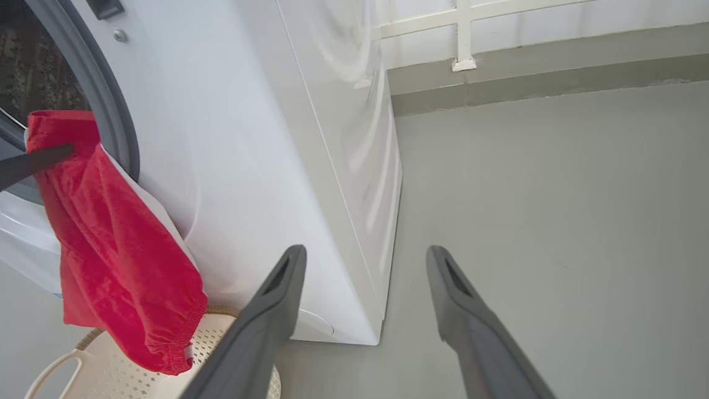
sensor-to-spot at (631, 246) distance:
18.7 inches
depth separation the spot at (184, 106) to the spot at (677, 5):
27.3 inches
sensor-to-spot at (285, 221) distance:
11.3 inches
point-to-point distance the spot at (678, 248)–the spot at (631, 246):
2.6 inches
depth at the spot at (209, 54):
7.8 inches
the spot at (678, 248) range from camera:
17.8 inches
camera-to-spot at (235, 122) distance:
8.9 inches
